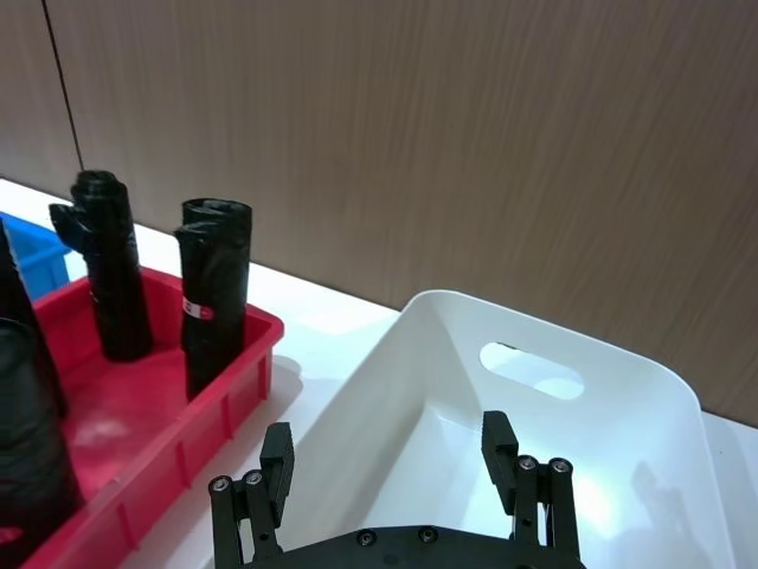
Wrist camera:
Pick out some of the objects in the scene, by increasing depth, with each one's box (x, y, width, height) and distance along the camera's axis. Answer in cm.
1. black plastic bag roll: [0, 319, 83, 250], 20.7 cm
2. black plastic bag roll: [175, 199, 77, 200], 30.7 cm
3. black plastic bag roll: [50, 171, 103, 191], 33.6 cm
4. red plastic tray: [24, 269, 259, 300], 34.2 cm
5. white plastic bin: [280, 292, 454, 277], 37.0 cm
6. blue plastic bin: [0, 212, 70, 88], 40.6 cm

